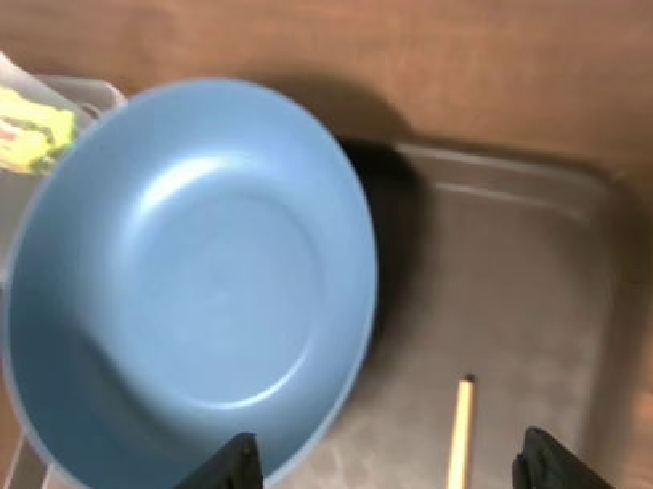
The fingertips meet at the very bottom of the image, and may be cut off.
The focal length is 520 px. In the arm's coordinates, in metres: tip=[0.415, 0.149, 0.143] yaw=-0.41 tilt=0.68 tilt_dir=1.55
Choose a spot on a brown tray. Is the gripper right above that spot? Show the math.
Brown tray: pixel (515, 238)
Going straight down, the gripper lands at: (476, 425)
Error right in the image ≈ 0.020 m
Error up in the image ≈ 0.084 m
Image right, in the arm's axes = (cos(yaw), sin(yaw)) = (cos(-0.41), sin(-0.41)) = (0.917, -0.399)
Image up, in the arm's axes = (-sin(yaw), cos(yaw)) = (0.399, 0.917)
Move = error right × image right + error up × image up = 0.020 × (0.917, -0.399) + 0.084 × (0.399, 0.917) = (0.052, 0.069) m
Target = tip + move = (0.415, 0.149) + (0.052, 0.069) = (0.467, 0.218) m
Length of the move = √(0.052² + 0.069²) = 0.086 m
Lined up (within 0.02 m)? 0.086 ≥ 0.02, so no
